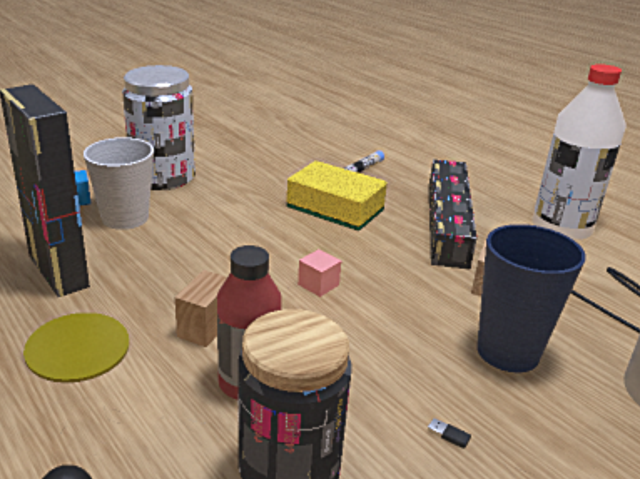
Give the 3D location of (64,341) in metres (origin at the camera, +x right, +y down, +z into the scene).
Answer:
(-0.234, 0.094, 0.609)

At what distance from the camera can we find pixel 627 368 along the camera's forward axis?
62.7cm

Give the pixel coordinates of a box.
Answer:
(45, 186)

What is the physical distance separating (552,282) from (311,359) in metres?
0.232

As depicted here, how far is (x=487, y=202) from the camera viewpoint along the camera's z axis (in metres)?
0.906

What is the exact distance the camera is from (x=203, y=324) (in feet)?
2.006

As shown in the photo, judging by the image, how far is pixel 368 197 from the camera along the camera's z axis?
32.07 inches

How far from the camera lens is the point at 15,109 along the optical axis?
23.59 inches

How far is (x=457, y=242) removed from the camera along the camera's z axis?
75.1 cm

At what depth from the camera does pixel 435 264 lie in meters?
0.768

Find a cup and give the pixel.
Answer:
(121, 182)

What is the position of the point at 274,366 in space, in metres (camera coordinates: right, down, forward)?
(-0.028, 0.079, 0.427)

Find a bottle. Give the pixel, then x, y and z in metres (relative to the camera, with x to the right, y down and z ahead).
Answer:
(582,157), at (0.282, -0.089, 0.786)

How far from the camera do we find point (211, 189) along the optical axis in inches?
35.23
